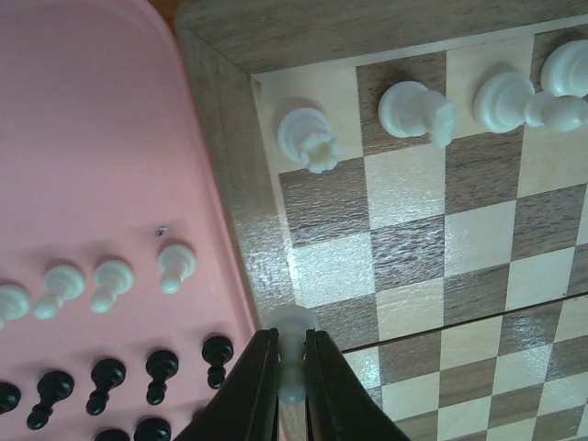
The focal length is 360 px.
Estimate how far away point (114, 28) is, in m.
0.118
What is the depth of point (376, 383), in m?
0.176
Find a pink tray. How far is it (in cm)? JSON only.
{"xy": [105, 164], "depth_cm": 13.6}
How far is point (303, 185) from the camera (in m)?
0.128
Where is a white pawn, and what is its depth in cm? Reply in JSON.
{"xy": [64, 280], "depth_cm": 14.7}
